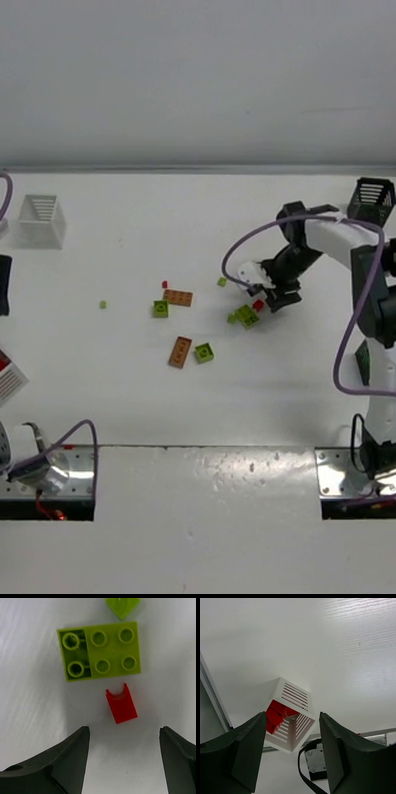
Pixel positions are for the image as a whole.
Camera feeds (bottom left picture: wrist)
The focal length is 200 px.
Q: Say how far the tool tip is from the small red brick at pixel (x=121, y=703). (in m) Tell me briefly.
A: Something like 0.027 m.
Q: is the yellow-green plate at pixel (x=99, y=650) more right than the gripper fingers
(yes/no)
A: No
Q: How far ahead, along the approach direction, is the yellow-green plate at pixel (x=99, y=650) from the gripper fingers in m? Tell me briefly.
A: 0.019 m in the pointing direction.
